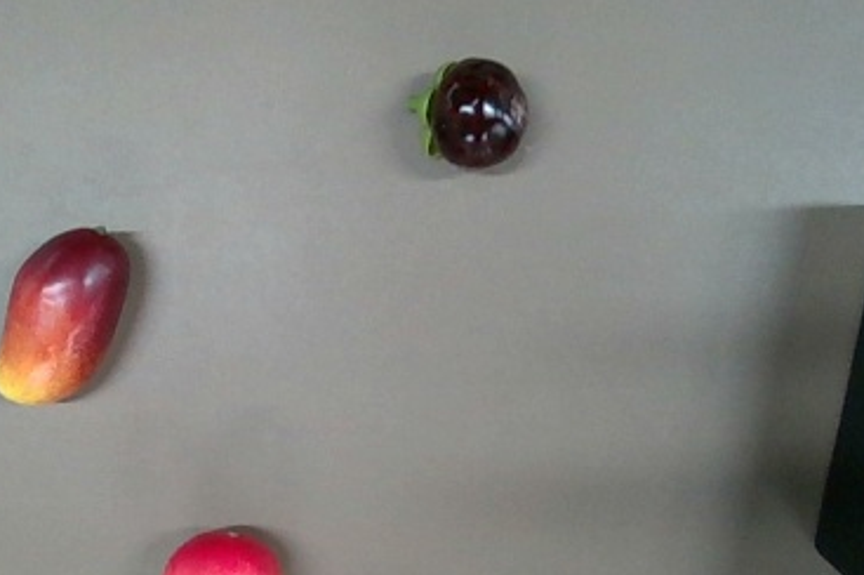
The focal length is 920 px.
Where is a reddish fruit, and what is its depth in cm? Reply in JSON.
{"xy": [74, 279], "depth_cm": 54.5}
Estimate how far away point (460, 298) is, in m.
0.58
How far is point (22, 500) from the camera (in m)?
0.63
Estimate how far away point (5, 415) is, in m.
0.62
